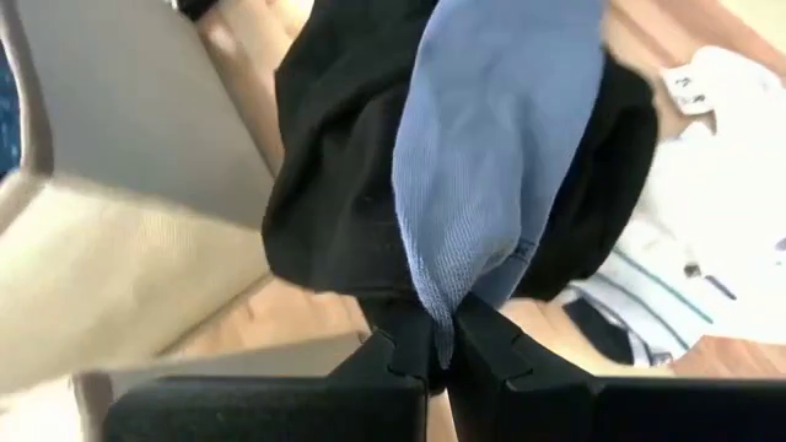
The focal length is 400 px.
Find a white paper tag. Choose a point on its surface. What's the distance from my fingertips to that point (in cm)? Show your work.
Where the fingertips would meet: pixel (433, 294), depth ≈ 11.0 cm
White paper tag: pixel (683, 85), depth ≈ 25.0 cm
Forward = object depth - fingertip depth = 25.0 - 11.0 = 14.0 cm
Right of the fingertips ≈ 17.2 cm
Down from the fingertips ≈ -10.8 cm
Total distance = sqrt(forward^2 + right^2 + down^2) = sqrt(14.0^2 + 17.2^2 + (-10.8)^2) = 24.7 cm
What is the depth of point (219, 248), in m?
0.26
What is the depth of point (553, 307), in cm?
26.9
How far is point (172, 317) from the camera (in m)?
0.30
